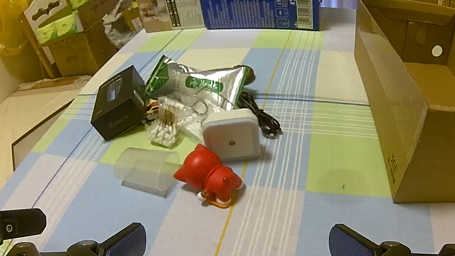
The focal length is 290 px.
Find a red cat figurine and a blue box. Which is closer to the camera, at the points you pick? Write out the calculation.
Red cat figurine: pixel (202, 171), depth ~ 30.7 cm
Blue box: pixel (294, 10), depth ~ 57.3 cm
Compare the depths: 30.7 < 57.3
Answer: red cat figurine
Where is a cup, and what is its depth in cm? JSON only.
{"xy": [145, 169], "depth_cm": 33.1}
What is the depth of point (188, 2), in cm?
63.1
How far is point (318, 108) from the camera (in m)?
0.408
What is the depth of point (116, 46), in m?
1.197
